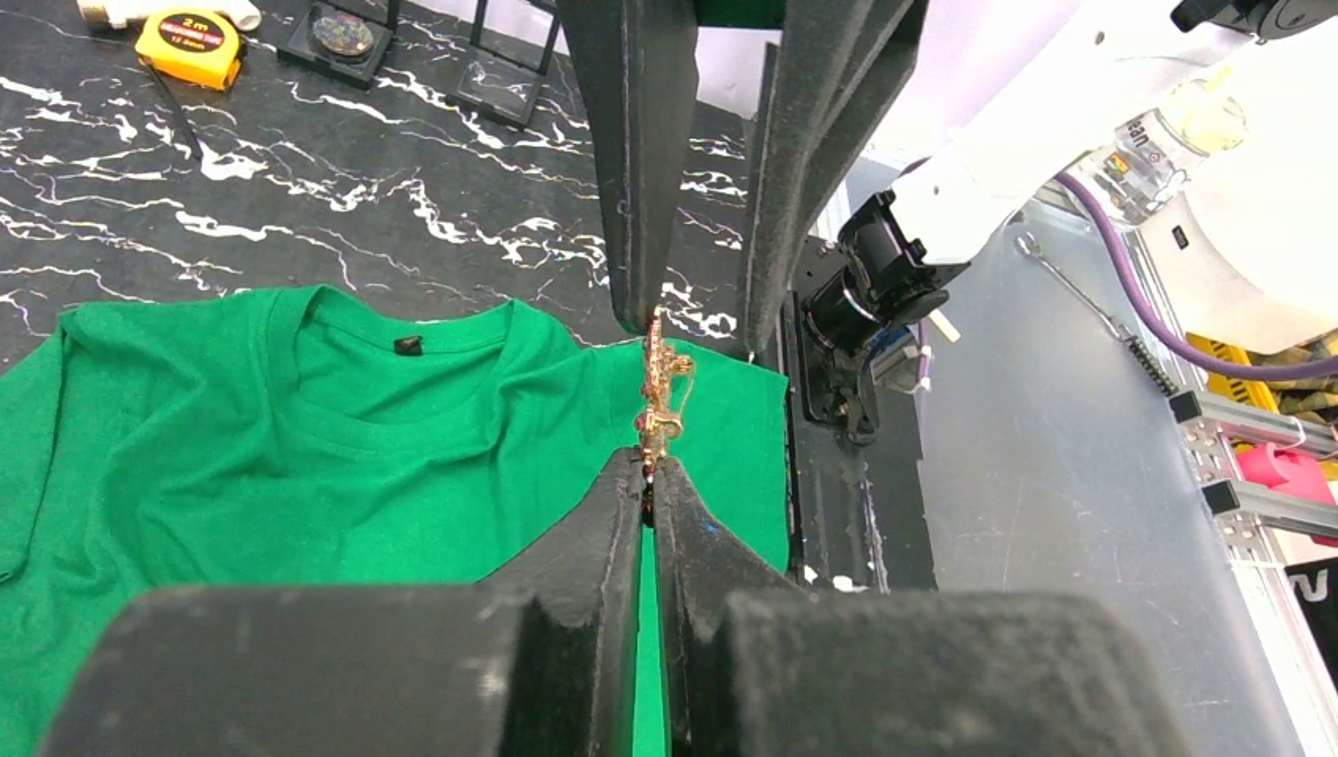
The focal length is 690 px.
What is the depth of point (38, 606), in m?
0.32
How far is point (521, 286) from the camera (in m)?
0.51
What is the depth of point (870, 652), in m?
0.03
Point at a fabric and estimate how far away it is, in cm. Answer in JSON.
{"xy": [239, 450], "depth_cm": 37.3}
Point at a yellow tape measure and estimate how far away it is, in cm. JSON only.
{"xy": [193, 48], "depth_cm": 47.8}
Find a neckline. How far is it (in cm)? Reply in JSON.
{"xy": [317, 303], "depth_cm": 43.7}
